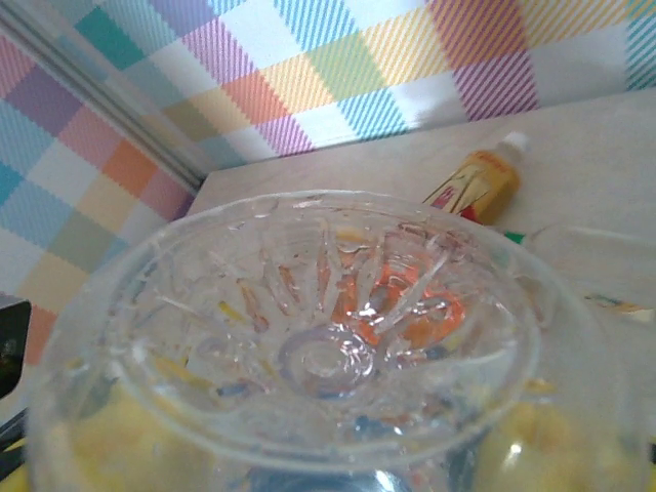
Tell me the distance from the viewpoint to the spot at pixel (467, 133).
a: 91 cm
b: 156 cm
c: 53 cm
d: 268 cm
c
Tell me the distance from the viewpoint to the spot at pixel (26, 265).
a: 15 cm
b: 135 cm
c: 32 cm
d: 65 cm
d
Tell me the distance from the viewpoint to the spot at pixel (505, 35).
a: 21 cm
b: 44 cm
b
Tell me the distance from the viewpoint to the spot at pixel (145, 205).
a: 82 cm
b: 48 cm
c: 247 cm
d: 143 cm
a
Tell me the distance from the viewpoint to the spot at pixel (560, 245).
a: 9 cm
b: 18 cm
c: 38 cm
d: 4 cm
c
Tell me the distance from the viewpoint to the spot at pixel (570, 92).
a: 25 cm
b: 47 cm
b
How much distance separates the camera from the spot at pixel (215, 110)?
a: 70 cm
b: 110 cm
a
